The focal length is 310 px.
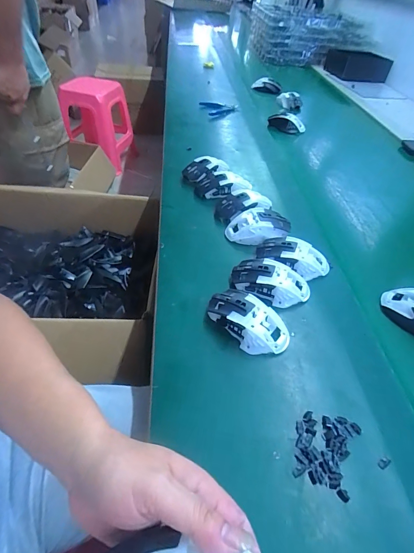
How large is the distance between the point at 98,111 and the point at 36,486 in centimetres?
197.7

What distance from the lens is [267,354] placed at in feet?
1.331

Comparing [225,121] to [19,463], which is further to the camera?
[225,121]

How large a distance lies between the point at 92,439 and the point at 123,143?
2.182 metres

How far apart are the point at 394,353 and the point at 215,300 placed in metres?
0.250

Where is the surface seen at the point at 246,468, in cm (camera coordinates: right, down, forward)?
(4.0, 19.1, 31.6)

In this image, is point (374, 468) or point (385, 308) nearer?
point (374, 468)

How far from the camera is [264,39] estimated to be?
1.539m

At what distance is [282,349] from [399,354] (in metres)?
0.160

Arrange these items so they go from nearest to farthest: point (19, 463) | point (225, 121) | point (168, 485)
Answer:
1. point (168, 485)
2. point (19, 463)
3. point (225, 121)

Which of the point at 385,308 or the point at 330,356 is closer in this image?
the point at 330,356

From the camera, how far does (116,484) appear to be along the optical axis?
0.204 metres

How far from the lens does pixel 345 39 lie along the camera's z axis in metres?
1.402

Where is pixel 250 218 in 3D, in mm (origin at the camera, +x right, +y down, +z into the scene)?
(78, -104, 547)

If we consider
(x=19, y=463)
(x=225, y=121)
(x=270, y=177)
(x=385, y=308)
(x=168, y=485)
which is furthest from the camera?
(x=225, y=121)

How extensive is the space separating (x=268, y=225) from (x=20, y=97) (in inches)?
29.99

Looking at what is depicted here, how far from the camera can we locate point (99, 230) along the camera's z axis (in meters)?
0.836

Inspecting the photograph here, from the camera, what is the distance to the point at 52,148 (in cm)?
102.2

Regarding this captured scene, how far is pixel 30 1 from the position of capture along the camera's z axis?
2.863ft

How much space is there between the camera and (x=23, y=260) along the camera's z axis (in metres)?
0.762

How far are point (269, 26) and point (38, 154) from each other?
4.150 feet

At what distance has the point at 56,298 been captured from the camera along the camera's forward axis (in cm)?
65.6

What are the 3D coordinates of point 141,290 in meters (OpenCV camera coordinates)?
(-0.149, 0.032, 0.716)
